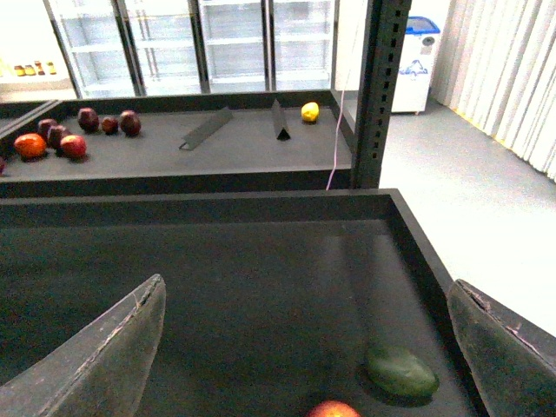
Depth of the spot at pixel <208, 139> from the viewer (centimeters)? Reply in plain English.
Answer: 122.8 cm, roughly.
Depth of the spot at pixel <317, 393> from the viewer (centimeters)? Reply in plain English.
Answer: 47.4 cm, roughly.
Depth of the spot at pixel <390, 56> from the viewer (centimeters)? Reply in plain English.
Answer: 63.9 cm, roughly.
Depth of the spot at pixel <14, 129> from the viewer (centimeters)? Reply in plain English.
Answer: 118.9 cm, roughly.
